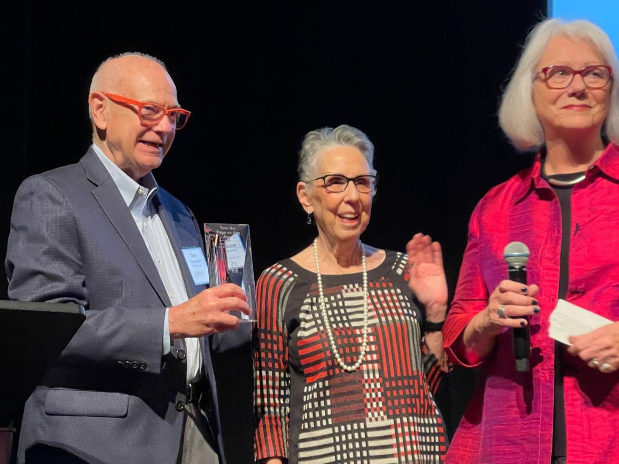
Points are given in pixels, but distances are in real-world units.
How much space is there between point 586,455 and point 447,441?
0.74 m

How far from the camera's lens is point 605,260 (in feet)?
6.39

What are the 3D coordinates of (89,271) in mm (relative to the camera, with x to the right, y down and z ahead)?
(-588, 106, 2252)

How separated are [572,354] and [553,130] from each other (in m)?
0.58

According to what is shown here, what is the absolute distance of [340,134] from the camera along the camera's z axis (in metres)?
2.72

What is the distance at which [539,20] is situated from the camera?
11.5 feet

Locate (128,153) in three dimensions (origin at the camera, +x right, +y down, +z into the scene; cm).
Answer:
(-54, -23, 252)

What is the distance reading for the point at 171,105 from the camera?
2592 mm

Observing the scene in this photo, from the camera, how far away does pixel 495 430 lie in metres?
2.04

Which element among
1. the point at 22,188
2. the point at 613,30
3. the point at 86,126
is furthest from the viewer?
the point at 86,126

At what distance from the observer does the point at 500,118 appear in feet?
7.77

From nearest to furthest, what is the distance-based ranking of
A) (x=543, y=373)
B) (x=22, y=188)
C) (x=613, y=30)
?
1. (x=543, y=373)
2. (x=22, y=188)
3. (x=613, y=30)

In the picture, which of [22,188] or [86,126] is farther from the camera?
[86,126]

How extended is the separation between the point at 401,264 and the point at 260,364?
1.81 feet

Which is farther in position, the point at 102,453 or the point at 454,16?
the point at 454,16

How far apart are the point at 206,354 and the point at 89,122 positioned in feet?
6.32

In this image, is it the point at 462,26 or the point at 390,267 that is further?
the point at 462,26

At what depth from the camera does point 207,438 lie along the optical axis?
236cm

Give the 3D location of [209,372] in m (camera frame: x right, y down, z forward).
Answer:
(-0.29, 0.41, 2.44)

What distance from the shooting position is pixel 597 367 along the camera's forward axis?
1832 mm

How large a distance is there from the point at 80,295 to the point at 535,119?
4.27ft

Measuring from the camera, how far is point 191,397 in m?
2.34

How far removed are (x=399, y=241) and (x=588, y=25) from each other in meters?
1.74
